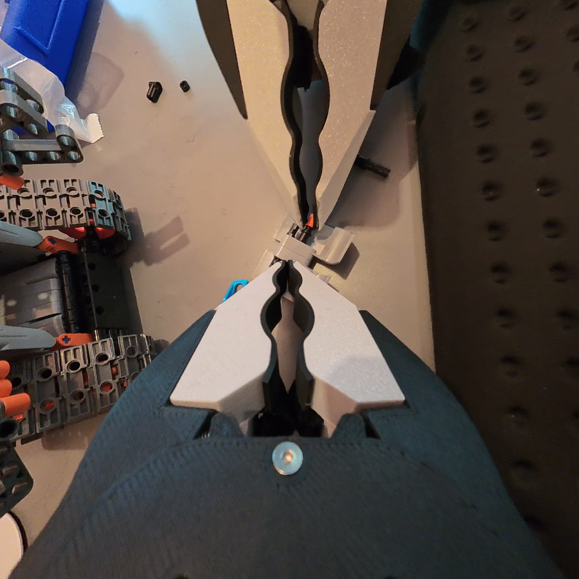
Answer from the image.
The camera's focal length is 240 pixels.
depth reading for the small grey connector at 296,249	0.153 metres.
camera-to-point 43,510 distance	0.180 metres.
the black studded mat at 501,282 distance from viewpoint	0.118 metres.
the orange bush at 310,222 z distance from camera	0.151 metres.
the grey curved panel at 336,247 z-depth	0.148 metres.
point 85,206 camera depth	0.163 metres.
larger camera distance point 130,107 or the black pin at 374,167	Point 130,107.
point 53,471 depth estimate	0.183 metres.
